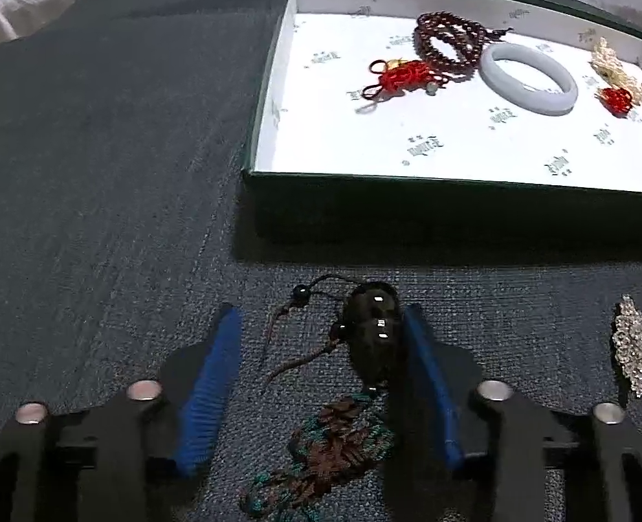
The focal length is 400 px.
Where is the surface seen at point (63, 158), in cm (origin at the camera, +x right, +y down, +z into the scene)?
(-13.4, -4.9, 17.1)

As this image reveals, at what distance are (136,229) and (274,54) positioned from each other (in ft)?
0.339

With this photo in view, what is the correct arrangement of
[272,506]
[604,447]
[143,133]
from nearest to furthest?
[604,447] → [272,506] → [143,133]

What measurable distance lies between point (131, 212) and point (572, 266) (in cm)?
18.6

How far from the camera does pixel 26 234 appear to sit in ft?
0.477

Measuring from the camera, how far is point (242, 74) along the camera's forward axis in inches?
8.24

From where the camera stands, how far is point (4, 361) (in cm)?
11.5

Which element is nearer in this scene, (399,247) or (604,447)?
(604,447)

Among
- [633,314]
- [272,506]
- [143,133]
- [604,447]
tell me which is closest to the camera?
[604,447]

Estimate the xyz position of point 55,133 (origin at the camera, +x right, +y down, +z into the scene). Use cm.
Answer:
(-15.2, -6.8, 18.2)

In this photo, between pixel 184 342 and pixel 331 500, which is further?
pixel 184 342

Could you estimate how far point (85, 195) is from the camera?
0.158 m

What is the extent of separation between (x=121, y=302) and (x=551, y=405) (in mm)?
155

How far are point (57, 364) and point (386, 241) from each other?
0.130 metres

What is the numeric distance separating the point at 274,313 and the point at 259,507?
2.52 inches

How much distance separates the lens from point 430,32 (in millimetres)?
224

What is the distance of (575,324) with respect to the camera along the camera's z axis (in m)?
0.129

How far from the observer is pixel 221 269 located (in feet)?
0.463

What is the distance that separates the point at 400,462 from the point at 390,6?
28.3 cm

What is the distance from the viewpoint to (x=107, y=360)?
120 millimetres

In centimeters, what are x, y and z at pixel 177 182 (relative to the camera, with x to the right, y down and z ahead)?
(-6.3, -3.3, 16.3)

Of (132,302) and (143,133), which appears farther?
(143,133)

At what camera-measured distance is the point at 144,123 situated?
0.185m
